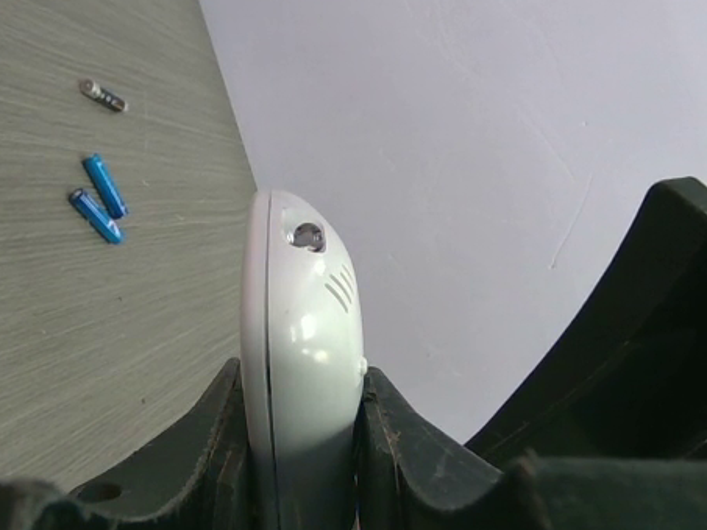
camera to the surface at (236, 197) distance pls
[centimetres] -> 65.1 cm
What depth does the camera see the surface at (303, 172) at (centimetres)? -> 75.7 cm
Which has more distance from the camera: the surface at (323, 298) or the surface at (64, 60)? -> The surface at (64, 60)
Which is the far one, the surface at (503, 312) or the surface at (673, 413)? -> The surface at (503, 312)
What distance is the surface at (220, 412) from the camera at (centimetres)? -> 10.8 cm
